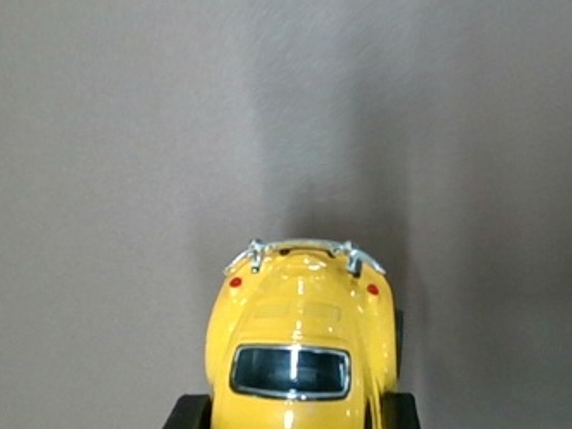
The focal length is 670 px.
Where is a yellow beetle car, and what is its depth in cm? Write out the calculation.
Location: (297, 359)
Opposite edges: (212, 411), (379, 411)
Size in pixels = 379 − 212 = 167 px
Actual size ≈ 3.7 cm
Depth = focal length × actual size ÷ size in pixels = 670 × 3.7 ÷ 167 = 14.8 cm
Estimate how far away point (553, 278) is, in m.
0.210
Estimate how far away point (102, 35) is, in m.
0.215
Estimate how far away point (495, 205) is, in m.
0.209
